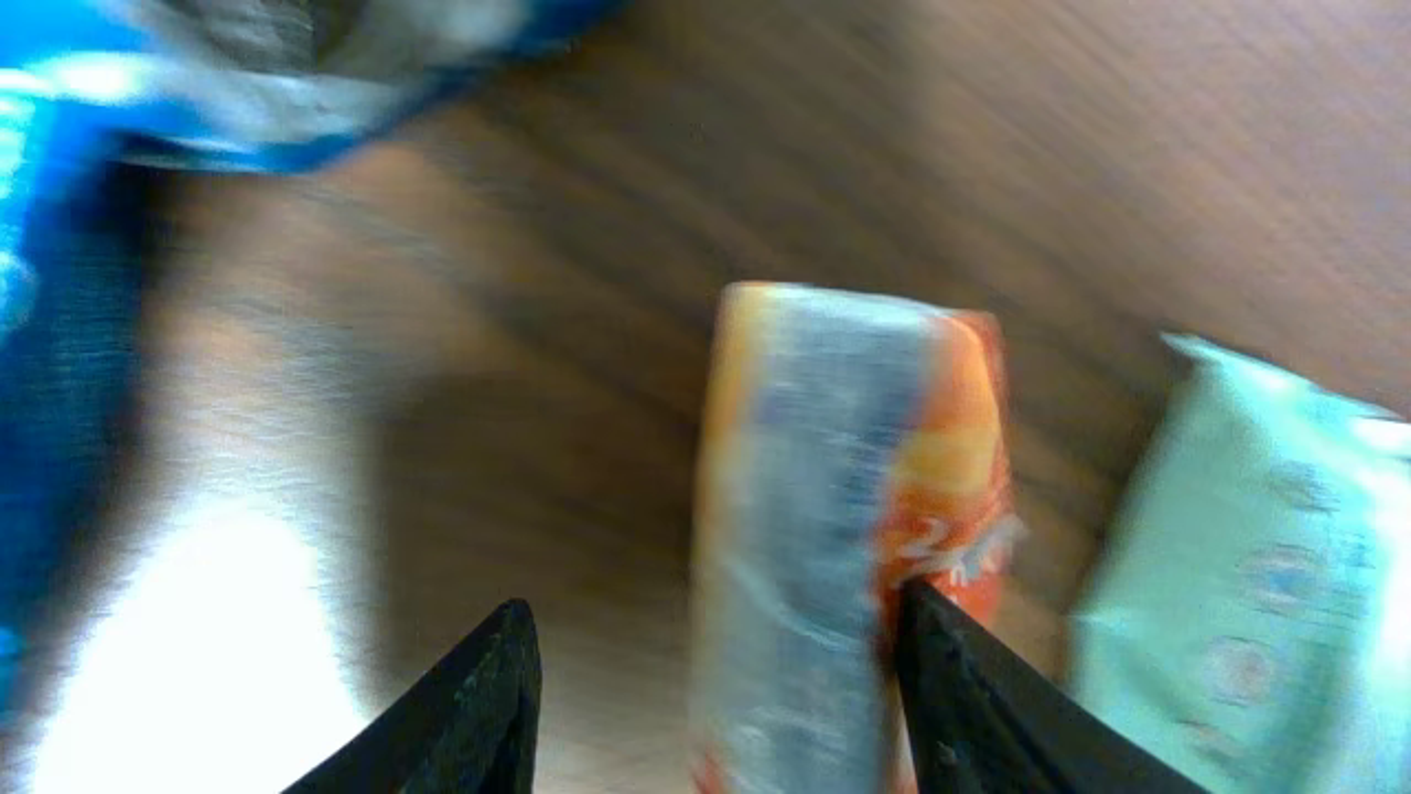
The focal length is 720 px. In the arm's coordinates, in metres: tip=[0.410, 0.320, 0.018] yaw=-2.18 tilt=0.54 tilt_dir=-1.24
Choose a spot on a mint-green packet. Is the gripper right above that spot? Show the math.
Mint-green packet: at (1242, 618)
Where the gripper would land: (650, 606)
Error right in the picture ≈ 0.107 m
Error up in the picture ≈ -0.006 m
Picture right, in the arm's axes = (cos(yaw), sin(yaw)) = (cos(-2.18), sin(-2.18)) = (-0.572, -0.820)
Picture up, in the arm's axes = (-sin(yaw), cos(yaw)) = (0.820, -0.572)
Move = error right × picture right + error up × picture up = 0.107 × (-0.572, -0.820) + (-0.006) × (0.820, -0.572) = (-0.066, -0.084) m
New position = tip + move = (0.410, 0.320) + (-0.066, -0.084) = (0.344, 0.236) m
Length of the move = √((-0.066)² + (-0.084)²) = 0.107 m
Lined up (within 0.02 m)? 0.107 ≥ 0.02, so no
